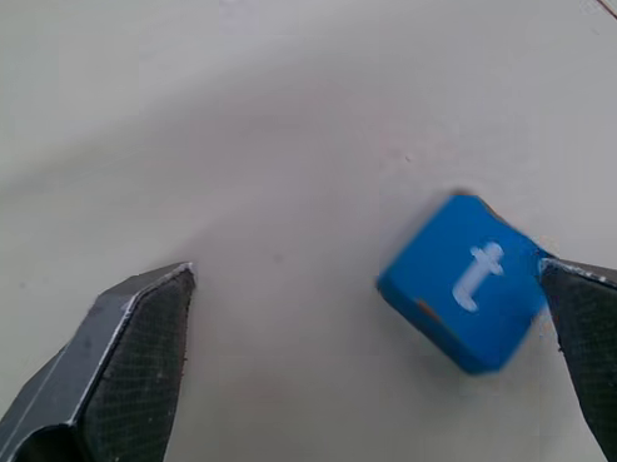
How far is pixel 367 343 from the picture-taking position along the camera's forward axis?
0.346 feet

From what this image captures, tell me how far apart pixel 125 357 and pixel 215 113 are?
0.073m

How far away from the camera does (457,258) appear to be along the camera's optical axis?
0.106 meters

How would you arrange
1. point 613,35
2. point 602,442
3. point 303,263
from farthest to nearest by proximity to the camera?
point 613,35, point 303,263, point 602,442

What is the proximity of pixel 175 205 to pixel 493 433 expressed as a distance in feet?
0.273

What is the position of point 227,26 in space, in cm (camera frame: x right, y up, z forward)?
(-2.2, 5.5, 13.5)

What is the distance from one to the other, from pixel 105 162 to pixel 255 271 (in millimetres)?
43

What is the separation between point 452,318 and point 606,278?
0.029 m

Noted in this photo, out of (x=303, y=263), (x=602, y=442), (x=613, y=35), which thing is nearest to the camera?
(x=602, y=442)

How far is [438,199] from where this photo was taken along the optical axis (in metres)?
0.125

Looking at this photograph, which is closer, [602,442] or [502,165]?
[602,442]

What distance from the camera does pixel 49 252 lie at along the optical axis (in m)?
0.103

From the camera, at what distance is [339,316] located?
0.107m

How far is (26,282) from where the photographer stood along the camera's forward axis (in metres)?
0.100

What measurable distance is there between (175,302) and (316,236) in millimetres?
39

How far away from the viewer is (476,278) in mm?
104

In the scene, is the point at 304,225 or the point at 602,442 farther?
the point at 304,225

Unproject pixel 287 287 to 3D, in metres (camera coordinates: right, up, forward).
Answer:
(-0.005, -0.012, 0.107)

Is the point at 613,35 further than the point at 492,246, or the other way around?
the point at 613,35

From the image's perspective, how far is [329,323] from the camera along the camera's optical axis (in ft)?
0.346

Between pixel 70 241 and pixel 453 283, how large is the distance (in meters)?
0.082

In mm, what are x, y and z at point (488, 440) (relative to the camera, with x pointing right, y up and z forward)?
(36, -42, 98)

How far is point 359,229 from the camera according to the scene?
0.383ft
